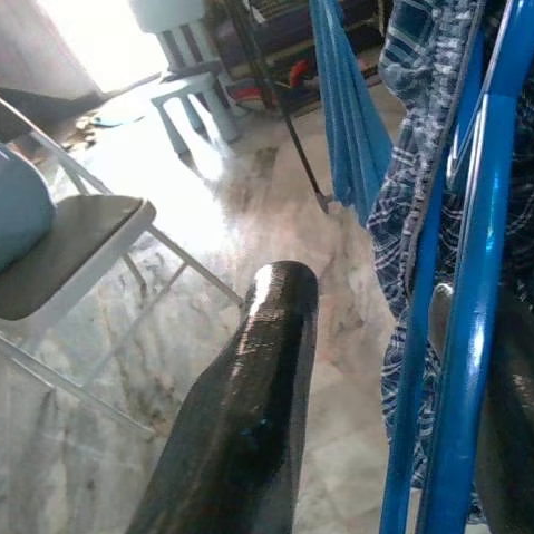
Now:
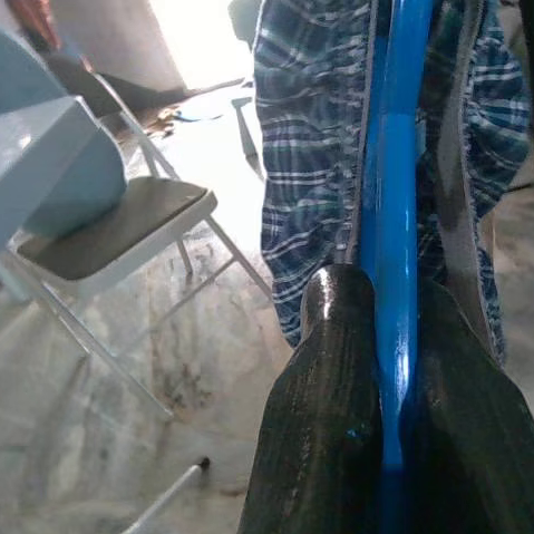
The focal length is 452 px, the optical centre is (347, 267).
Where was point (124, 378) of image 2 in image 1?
[95, 405]
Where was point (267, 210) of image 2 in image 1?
moved
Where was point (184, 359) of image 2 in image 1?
[154, 373]
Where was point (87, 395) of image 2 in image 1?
[60, 430]
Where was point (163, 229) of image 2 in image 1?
[104, 248]
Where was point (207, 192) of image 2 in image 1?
[144, 202]
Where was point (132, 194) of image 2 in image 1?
[63, 217]
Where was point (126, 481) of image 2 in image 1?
[119, 506]
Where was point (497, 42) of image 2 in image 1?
moved
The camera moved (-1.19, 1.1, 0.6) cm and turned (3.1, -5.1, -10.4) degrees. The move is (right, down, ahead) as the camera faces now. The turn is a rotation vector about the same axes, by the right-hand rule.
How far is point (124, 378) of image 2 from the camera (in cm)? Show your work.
In image 1: (95, 405)
Lens distortion: small
Without the rotation = (95, 405) rotated by (-3.1, 5.1, 10.4) degrees = (120, 382)
Disparity in x = 120 - 124 = -4 px, too small to triangulate
Depth by eye ≈ 98.3 cm
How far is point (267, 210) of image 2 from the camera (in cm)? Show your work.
In image 1: it moved, so can't triangulate
Depth by eye ≈ 18.1 cm
